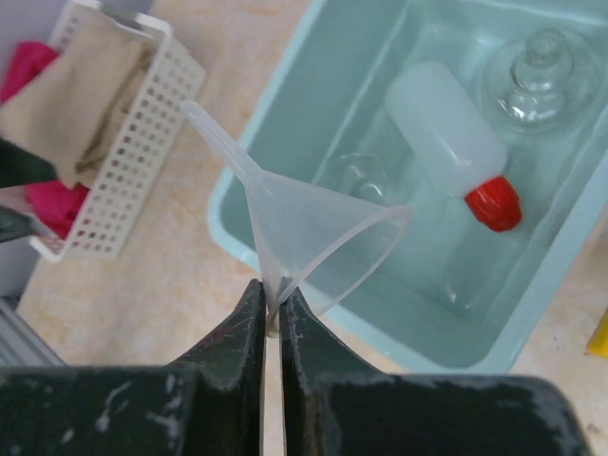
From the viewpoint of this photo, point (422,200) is 376 millimeters away.
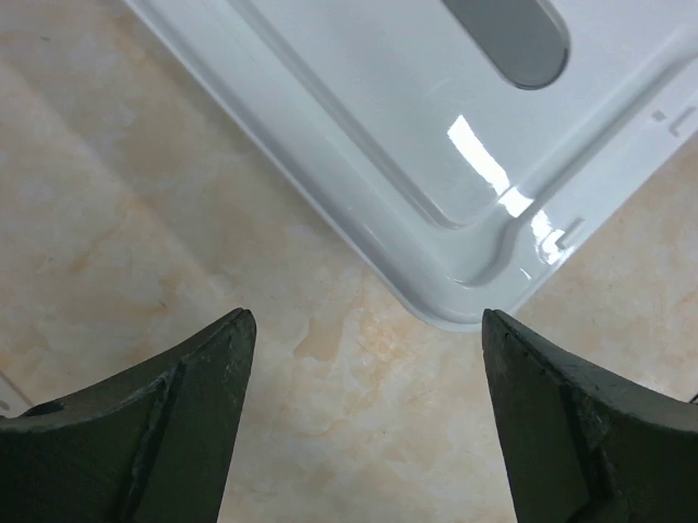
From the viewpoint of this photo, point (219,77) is 177 millimeters away.
